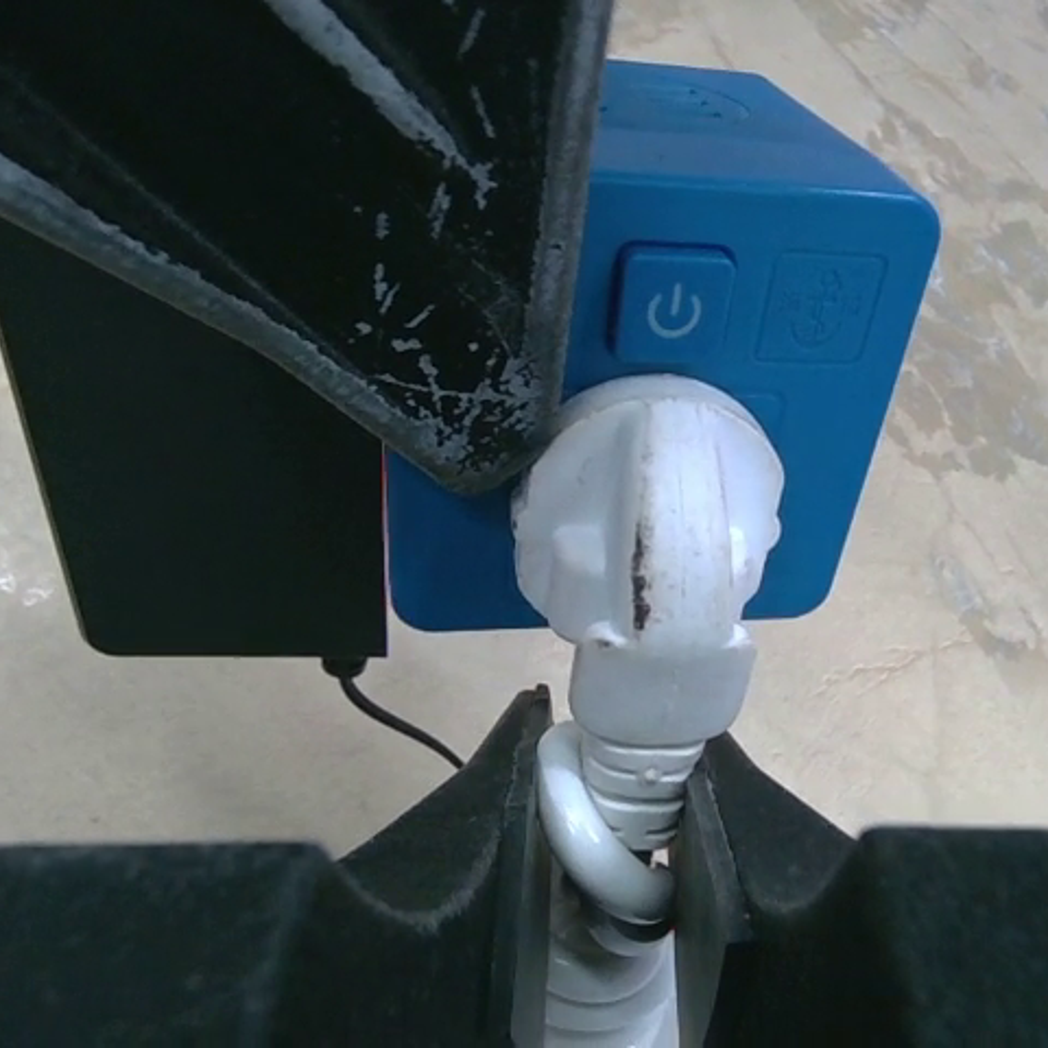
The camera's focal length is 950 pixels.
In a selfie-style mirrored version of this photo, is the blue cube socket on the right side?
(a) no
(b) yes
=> a
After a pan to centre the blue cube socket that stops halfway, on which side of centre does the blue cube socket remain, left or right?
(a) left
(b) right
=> b
